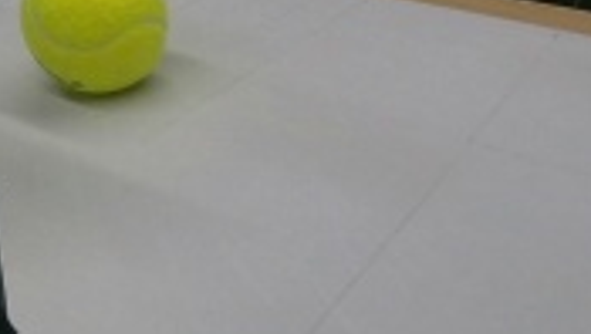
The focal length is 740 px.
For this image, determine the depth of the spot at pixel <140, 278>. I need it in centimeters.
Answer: 23.8 centimeters.
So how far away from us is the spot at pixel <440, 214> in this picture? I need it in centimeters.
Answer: 27.0 centimeters.
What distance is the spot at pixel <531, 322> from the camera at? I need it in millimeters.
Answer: 223 millimeters.
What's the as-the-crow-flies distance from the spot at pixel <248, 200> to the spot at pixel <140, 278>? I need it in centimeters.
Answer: 5.6 centimeters.
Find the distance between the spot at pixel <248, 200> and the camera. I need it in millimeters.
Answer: 277 millimeters.
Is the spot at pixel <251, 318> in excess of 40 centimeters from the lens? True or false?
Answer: False.
